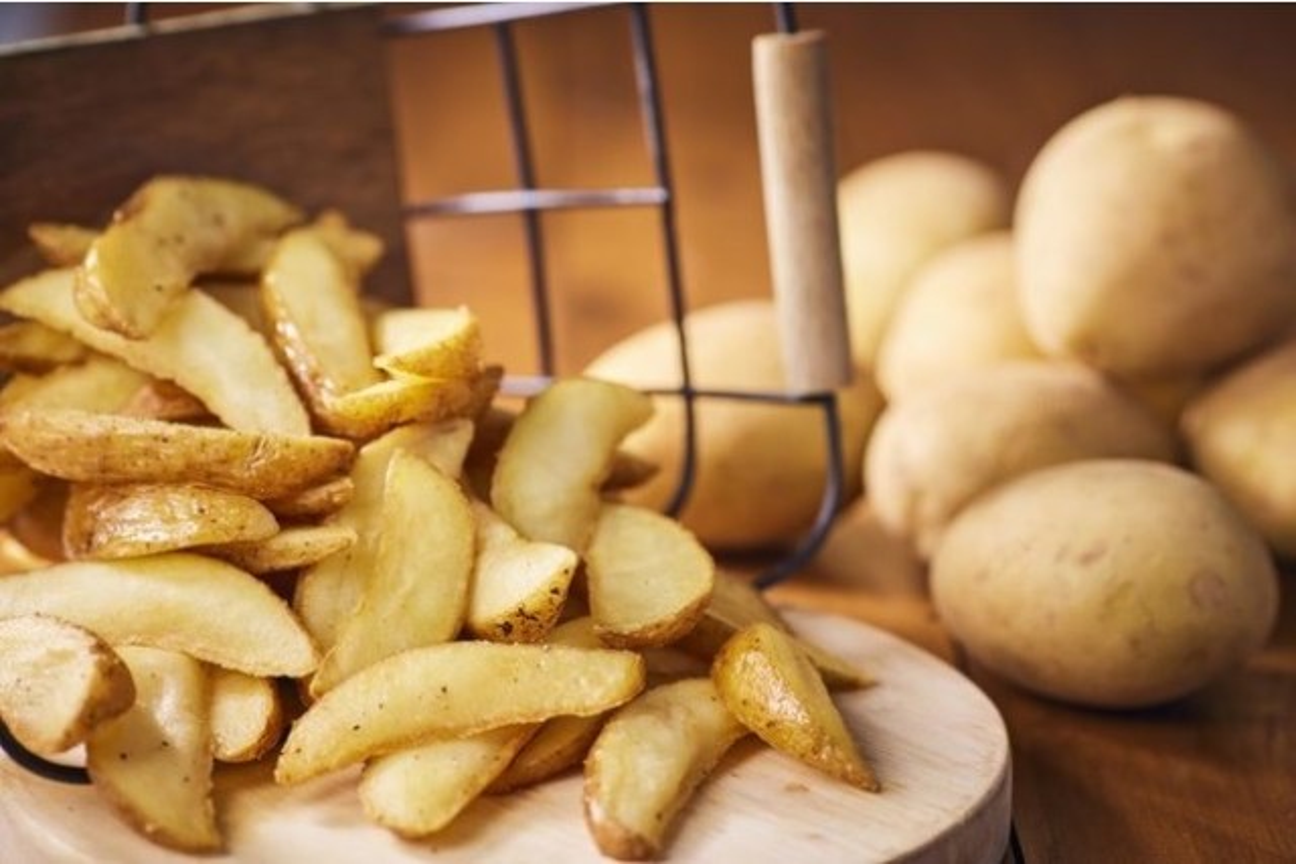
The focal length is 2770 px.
Are the camera and the wooden handle at (800, 209) separated by more than 0.3 m?
yes

Find the real distance, not the image one, between the wooden handle at (800, 209) and the spot at pixel (1290, 442). (in m)
0.152 m

What's the range from the camera to the raw potato at (1106, 581)? (in m)
0.661 m

Any idea how far the spot at pixel (1104, 624) is from the raw potato at (1106, 581)? (in m)
0.010 m

How far off is the spot at pixel (199, 646) from whoever took this picture? (in m)
0.588 m

Compute the norm of the vector from the spot at pixel (199, 646) to the spot at pixel (414, 478). (in m)
0.060 m

Which sits further from the lens, the spot at pixel (414, 478) or the spot at pixel (1290, 442)?
the spot at pixel (1290, 442)

